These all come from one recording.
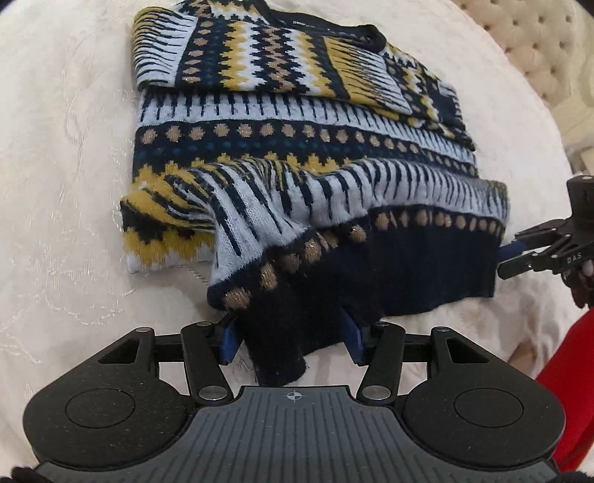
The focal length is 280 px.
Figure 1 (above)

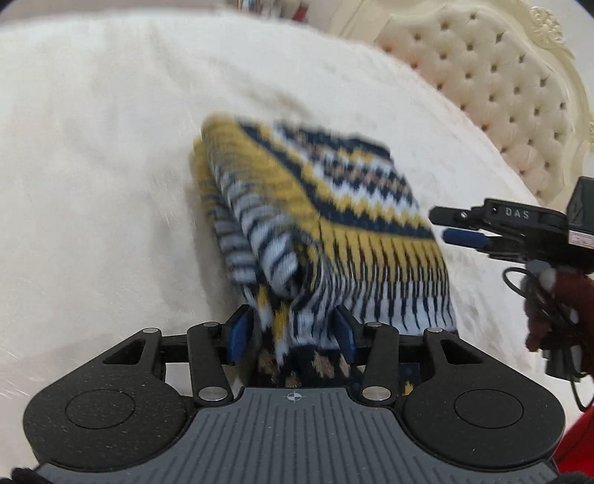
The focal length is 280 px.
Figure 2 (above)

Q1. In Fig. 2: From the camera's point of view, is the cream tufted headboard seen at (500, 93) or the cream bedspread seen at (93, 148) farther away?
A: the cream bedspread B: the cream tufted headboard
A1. B: the cream tufted headboard

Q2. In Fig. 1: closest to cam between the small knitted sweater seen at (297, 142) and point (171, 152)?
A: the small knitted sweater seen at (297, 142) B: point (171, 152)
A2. B: point (171, 152)

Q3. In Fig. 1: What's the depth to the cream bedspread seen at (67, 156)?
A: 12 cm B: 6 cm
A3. A: 12 cm

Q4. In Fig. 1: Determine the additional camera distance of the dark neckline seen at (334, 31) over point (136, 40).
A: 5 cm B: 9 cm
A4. B: 9 cm

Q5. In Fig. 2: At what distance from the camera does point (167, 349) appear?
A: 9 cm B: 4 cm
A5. A: 9 cm

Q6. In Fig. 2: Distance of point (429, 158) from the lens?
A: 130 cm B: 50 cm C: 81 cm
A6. B: 50 cm

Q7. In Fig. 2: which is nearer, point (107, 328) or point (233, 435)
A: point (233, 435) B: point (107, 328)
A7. A: point (233, 435)

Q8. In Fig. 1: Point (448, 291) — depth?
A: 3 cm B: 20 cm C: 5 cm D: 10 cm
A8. B: 20 cm

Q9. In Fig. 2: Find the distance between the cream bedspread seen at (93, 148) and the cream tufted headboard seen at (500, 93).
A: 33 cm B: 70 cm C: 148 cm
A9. C: 148 cm

